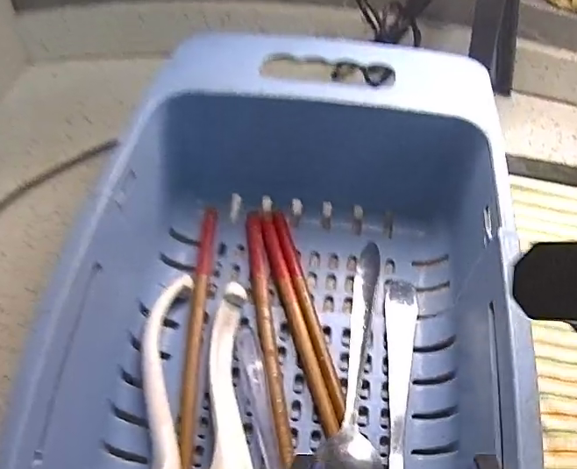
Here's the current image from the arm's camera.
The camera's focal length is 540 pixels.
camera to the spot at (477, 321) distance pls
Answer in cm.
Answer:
21.6 centimeters
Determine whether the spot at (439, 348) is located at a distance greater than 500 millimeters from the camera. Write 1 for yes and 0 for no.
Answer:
0
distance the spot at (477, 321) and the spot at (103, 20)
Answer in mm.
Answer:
393 millimeters
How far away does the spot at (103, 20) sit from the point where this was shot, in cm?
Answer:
42.7 centimeters
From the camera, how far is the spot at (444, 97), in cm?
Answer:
27.1 centimeters
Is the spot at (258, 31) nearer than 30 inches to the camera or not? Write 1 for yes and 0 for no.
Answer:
1
